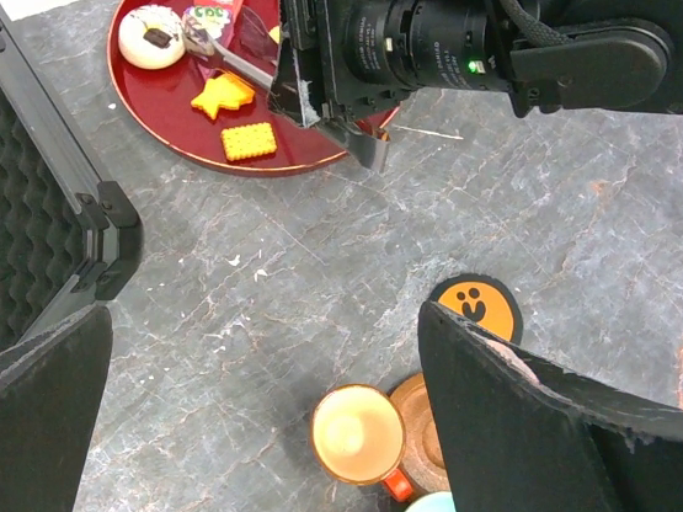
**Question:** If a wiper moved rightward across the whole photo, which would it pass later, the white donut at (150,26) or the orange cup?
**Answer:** the orange cup

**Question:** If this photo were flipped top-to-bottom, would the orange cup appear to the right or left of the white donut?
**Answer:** right

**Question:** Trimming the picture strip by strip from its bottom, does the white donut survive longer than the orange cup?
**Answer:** yes

